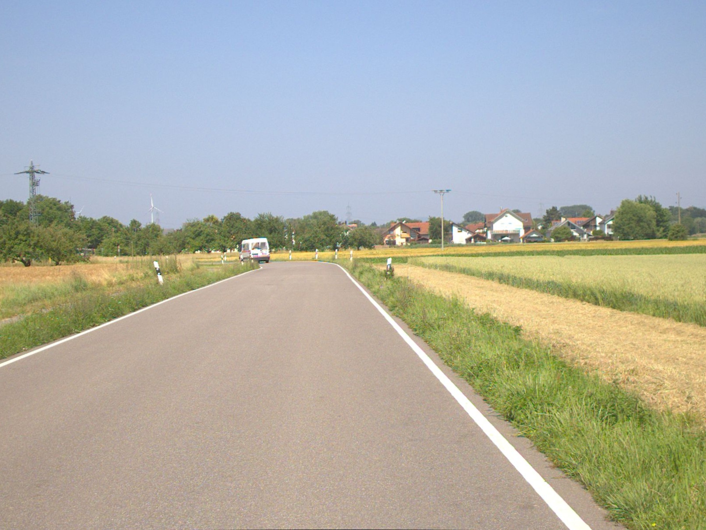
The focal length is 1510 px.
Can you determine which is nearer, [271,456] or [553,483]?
[553,483]

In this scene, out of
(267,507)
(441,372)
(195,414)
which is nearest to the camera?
(267,507)

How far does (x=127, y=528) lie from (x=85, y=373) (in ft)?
33.3

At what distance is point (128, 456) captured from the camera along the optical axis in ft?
34.8

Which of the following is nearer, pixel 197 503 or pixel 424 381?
pixel 197 503

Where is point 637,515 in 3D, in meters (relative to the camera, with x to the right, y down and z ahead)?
(1.52, 1.33, 8.08)

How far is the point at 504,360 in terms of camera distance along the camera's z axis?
1608 centimetres

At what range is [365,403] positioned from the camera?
552 inches

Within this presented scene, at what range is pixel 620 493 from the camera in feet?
28.8

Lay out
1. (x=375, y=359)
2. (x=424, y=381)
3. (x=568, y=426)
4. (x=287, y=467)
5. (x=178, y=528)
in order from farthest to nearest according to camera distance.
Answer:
(x=375, y=359) → (x=424, y=381) → (x=568, y=426) → (x=287, y=467) → (x=178, y=528)

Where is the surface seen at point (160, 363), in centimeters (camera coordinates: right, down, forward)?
(-240, 122, 1880)

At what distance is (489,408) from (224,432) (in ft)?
9.92

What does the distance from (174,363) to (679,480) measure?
10.9 meters

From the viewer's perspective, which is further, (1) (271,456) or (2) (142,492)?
(1) (271,456)

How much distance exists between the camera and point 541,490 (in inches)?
362

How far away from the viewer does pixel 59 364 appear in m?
19.3

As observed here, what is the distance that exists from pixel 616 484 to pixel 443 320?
15027 mm

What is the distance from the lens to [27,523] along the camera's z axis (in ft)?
26.7

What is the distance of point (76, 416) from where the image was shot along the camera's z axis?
13.2 m

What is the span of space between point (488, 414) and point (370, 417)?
110cm

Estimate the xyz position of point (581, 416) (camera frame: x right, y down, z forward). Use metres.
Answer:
(1.71, 1.12, 11.33)

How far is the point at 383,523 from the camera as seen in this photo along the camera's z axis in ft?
26.7

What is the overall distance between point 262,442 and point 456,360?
7833mm
